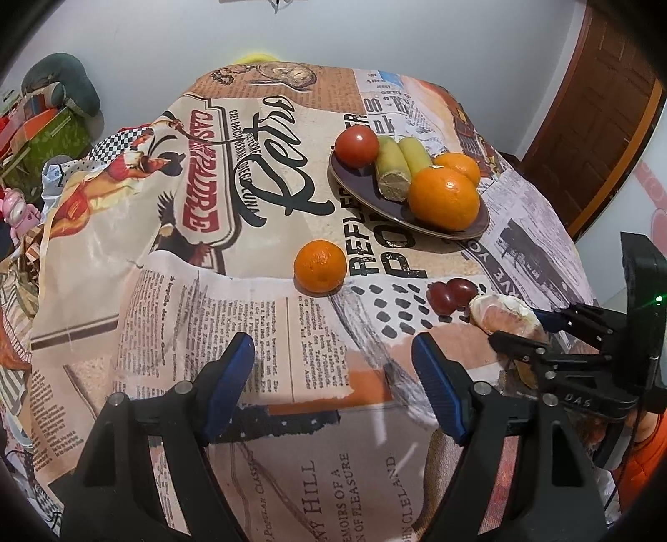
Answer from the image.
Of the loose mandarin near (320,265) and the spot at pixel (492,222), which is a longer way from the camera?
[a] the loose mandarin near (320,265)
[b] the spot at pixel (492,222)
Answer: [b]
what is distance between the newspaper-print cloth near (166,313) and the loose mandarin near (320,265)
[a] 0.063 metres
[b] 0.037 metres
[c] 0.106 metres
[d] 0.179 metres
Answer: [c]
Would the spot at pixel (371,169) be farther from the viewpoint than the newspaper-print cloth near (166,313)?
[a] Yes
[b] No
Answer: [a]
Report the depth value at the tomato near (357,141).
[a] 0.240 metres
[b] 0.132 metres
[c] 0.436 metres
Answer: [a]
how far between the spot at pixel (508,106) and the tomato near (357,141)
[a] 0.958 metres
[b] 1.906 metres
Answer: [b]
